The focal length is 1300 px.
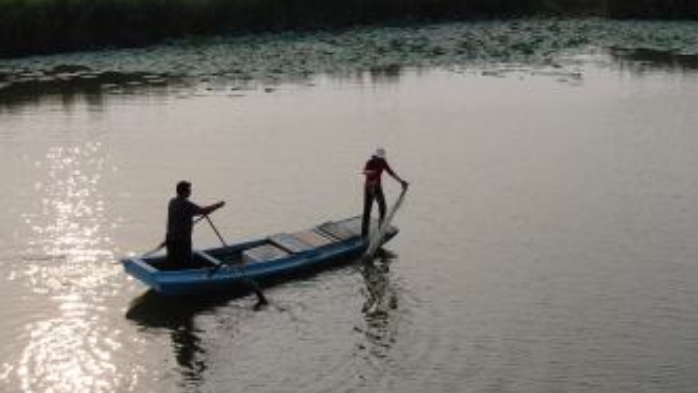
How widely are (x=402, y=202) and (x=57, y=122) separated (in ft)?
39.5

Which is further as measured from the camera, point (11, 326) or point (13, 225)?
point (13, 225)

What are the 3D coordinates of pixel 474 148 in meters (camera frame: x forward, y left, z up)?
(26.49, -2.55, 0.98)

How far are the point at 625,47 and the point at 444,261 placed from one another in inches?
1157

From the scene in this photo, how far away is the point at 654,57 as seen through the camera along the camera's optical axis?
42564 millimetres

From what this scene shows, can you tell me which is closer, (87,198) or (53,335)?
(53,335)

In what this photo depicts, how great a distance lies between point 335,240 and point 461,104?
14.8 m

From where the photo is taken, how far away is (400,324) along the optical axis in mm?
15919

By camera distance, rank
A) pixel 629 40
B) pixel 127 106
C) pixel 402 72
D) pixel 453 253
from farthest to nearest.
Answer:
pixel 629 40, pixel 402 72, pixel 127 106, pixel 453 253

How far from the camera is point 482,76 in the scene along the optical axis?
38357 mm

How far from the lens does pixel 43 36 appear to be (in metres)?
43.9

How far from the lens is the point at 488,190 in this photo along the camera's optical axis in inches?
886

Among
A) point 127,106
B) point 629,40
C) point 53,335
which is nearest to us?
point 53,335

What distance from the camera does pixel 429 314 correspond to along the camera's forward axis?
639 inches

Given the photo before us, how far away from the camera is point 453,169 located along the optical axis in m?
24.4

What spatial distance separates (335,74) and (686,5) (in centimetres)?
2410

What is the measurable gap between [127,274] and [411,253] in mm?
4022

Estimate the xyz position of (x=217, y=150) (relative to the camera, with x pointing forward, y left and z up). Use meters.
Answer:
(26.52, 2.63, 0.94)

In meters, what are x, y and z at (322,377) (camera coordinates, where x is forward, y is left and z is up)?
(14.32, 0.28, -1.96)

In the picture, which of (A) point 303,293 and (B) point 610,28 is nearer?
(A) point 303,293

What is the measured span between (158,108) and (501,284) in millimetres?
16998

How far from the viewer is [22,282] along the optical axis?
58.0ft

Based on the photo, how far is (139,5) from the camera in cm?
4625
